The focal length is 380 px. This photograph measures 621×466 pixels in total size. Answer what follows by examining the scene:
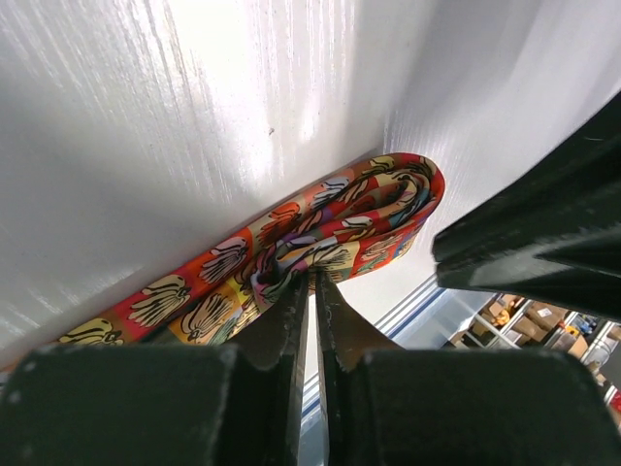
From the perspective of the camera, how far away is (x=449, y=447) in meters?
0.029

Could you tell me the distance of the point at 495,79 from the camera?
189mm

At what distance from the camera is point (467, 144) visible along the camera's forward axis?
0.216 metres

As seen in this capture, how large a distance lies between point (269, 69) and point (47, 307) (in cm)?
7.6

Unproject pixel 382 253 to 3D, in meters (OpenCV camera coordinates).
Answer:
(0.027, 0.009, 0.147)

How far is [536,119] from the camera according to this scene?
27.9 centimetres

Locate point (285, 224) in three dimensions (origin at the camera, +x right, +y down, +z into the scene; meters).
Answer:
(-0.009, -0.002, 0.126)

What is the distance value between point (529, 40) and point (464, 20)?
0.240ft

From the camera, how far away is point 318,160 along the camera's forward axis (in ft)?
0.421

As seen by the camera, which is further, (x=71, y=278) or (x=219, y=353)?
(x=71, y=278)

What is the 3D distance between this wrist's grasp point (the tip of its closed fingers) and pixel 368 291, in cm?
11.7

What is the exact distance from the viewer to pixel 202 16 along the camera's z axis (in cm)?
7.3

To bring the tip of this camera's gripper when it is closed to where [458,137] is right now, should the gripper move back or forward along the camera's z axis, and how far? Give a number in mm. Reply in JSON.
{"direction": "forward", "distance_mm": 52}

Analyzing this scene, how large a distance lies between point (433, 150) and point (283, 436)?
161mm

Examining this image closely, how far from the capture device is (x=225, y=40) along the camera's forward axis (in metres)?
0.080

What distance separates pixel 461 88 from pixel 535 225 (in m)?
0.078

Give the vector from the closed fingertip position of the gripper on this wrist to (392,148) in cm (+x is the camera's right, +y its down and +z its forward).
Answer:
(3.5, -5.3, 1.1)

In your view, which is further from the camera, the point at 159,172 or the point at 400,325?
the point at 400,325

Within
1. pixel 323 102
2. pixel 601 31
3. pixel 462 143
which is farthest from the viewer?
pixel 601 31

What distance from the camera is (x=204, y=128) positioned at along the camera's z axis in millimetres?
89

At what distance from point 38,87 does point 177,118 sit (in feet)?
0.084

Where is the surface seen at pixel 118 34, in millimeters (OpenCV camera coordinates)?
(-34, -34, 65)

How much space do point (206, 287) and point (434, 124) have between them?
0.410ft

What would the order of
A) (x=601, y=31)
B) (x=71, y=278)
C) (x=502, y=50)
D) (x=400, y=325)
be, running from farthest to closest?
(x=400, y=325) > (x=601, y=31) > (x=502, y=50) > (x=71, y=278)

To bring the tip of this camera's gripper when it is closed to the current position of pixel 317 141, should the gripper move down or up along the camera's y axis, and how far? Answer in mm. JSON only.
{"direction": "up", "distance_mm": 47}

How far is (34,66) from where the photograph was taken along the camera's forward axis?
0.060 meters
